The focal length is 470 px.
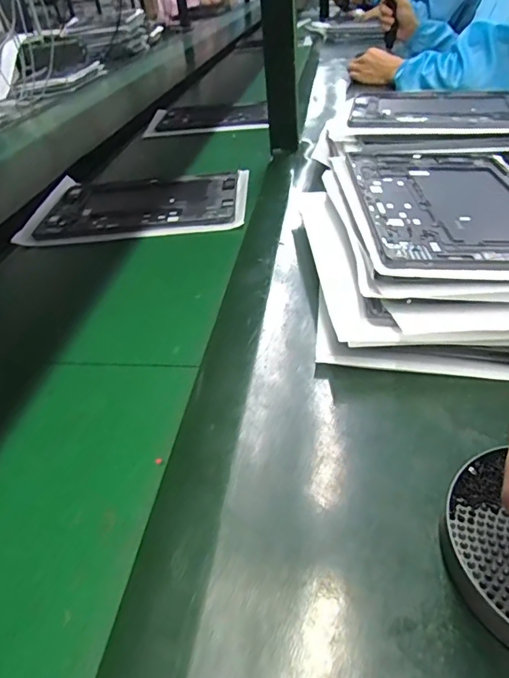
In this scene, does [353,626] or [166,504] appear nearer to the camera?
[353,626]

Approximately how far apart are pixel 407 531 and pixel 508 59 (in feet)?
2.995

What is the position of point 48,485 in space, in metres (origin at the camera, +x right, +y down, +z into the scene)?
(-0.133, 0.094, 0.305)

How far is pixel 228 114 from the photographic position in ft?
3.180

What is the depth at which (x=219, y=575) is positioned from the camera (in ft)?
0.777

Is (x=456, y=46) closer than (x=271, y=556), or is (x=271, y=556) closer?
(x=271, y=556)

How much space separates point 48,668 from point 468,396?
0.297 m

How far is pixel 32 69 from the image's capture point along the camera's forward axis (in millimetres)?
1237

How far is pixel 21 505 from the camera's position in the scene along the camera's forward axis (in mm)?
297

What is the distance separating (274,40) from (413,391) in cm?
53.5

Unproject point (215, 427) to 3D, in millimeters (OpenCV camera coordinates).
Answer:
(-26, 60, 320)

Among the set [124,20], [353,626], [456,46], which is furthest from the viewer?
[124,20]

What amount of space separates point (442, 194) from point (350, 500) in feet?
1.054

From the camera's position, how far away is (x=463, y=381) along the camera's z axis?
13.55 inches

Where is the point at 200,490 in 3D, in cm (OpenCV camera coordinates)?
(-3.2, 9.0, 28.0)

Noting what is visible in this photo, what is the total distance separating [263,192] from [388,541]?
1.537 feet

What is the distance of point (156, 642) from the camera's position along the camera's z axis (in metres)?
0.216

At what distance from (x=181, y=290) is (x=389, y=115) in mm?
390

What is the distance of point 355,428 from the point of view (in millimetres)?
315

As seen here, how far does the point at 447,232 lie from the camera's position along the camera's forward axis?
39.6 cm

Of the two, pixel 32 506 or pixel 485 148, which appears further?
pixel 485 148

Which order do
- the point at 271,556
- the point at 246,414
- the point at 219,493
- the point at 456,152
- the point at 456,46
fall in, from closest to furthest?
the point at 271,556, the point at 219,493, the point at 246,414, the point at 456,152, the point at 456,46

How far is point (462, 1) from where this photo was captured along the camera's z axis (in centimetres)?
141.0
